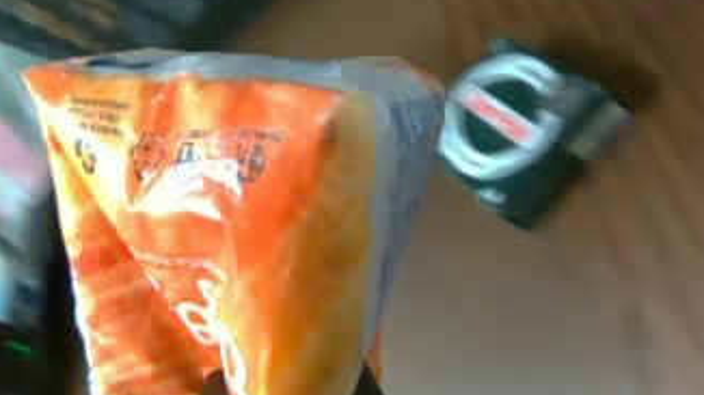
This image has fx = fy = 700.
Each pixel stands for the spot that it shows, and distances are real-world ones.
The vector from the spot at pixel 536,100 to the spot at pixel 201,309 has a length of 234 mm.
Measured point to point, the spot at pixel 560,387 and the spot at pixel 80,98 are 230 mm apart.
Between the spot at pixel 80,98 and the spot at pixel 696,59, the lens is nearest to the spot at pixel 80,98.
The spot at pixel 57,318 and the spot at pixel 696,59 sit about 503 mm from each other.
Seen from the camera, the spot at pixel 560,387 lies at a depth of 267 mm.
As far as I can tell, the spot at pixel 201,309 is 82 mm from the camera.
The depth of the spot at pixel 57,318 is 571 mm.
